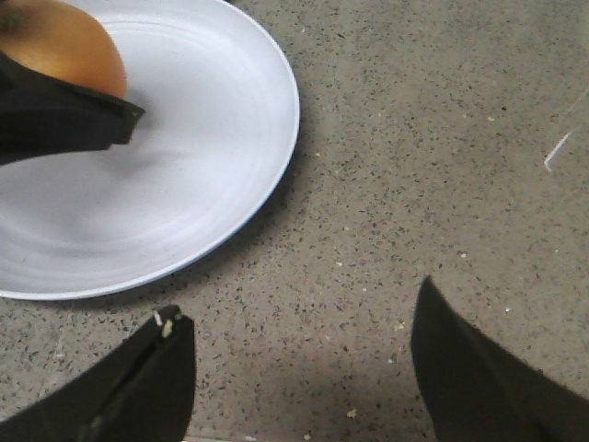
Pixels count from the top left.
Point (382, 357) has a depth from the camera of 21.9 cm.
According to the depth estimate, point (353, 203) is 26.3 cm from the camera.
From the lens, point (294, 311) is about 22.8 cm away.
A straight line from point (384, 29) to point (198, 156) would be 17.6 cm long.
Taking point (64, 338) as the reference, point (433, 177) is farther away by 5.5 cm.
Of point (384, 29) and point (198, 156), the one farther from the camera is point (384, 29).
